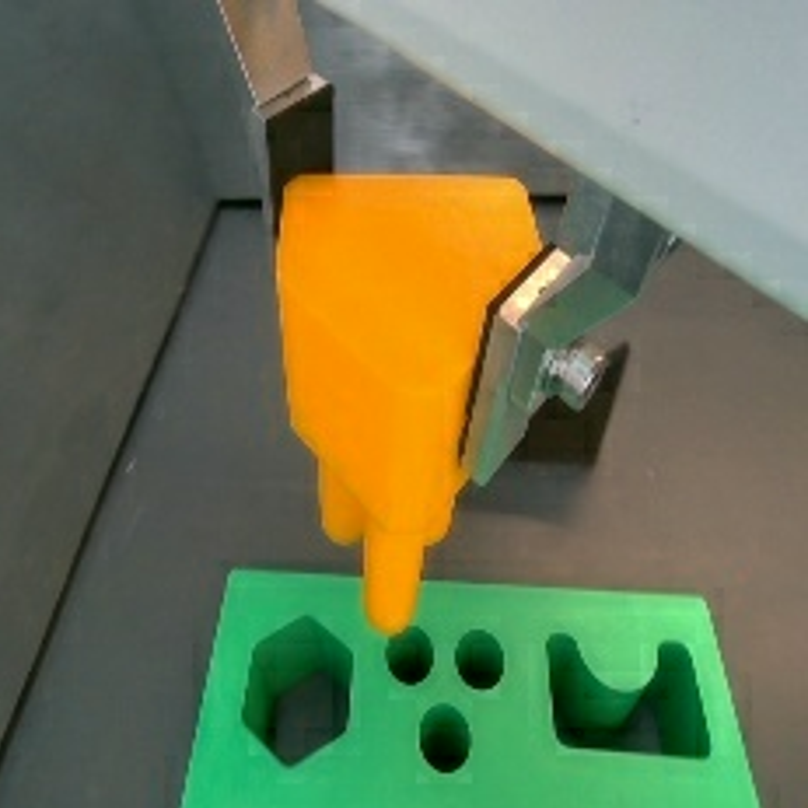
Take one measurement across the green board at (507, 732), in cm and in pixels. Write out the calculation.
True size: about 22.8 cm
Endpoints: (197, 732), (739, 732)
Size in the image = 739 - 197 = 542 px
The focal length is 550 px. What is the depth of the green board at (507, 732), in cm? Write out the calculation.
Distance from the camera = focal length * true size / size in the image = 550 * 22.8 / 542 = 23.1 cm
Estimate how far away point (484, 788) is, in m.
0.221
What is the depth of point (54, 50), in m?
0.441
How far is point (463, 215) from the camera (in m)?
0.142
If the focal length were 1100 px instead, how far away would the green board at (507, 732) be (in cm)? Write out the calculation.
Distance from the camera = focal length * true size / size in the image = 1100 * 22.8 / 542 = 46.3 cm
